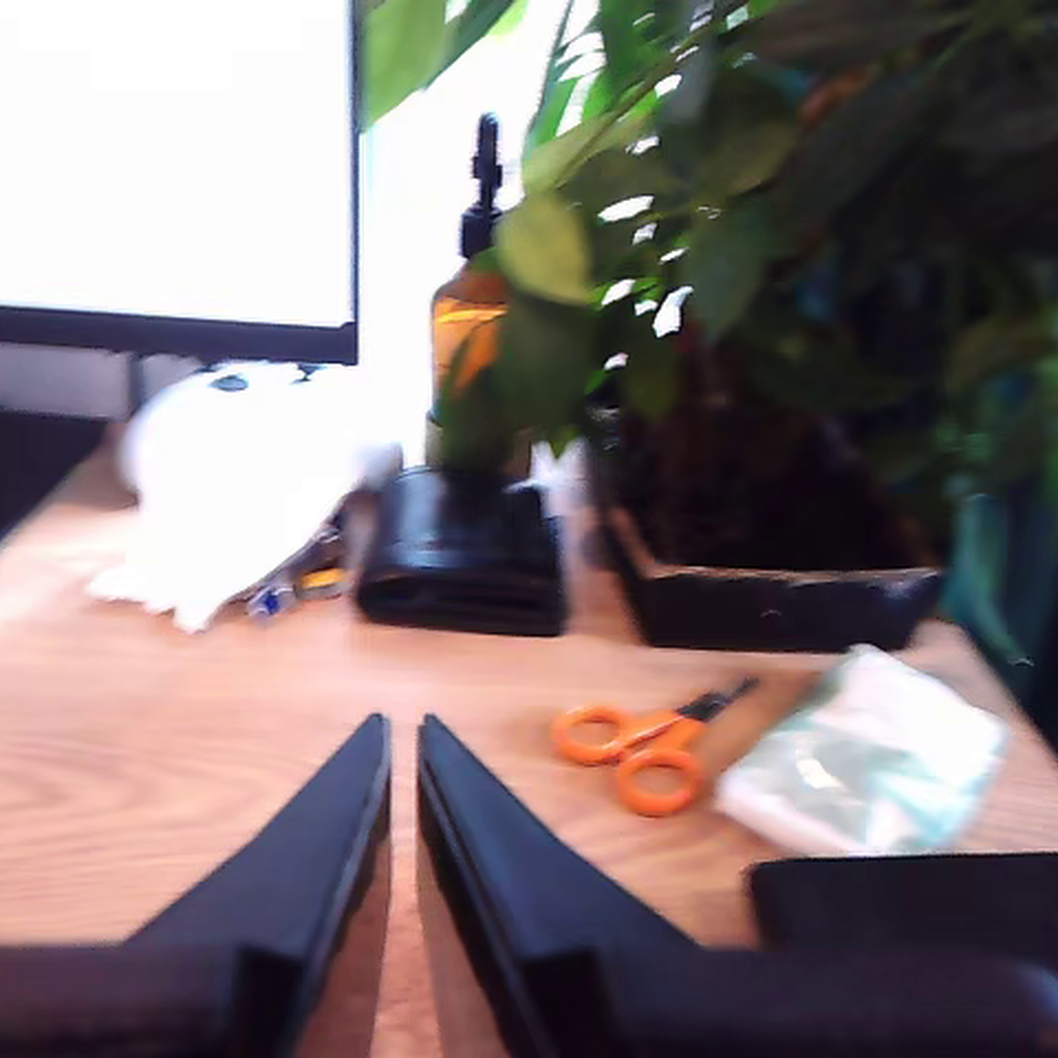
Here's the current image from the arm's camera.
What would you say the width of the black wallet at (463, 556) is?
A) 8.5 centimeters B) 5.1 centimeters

A

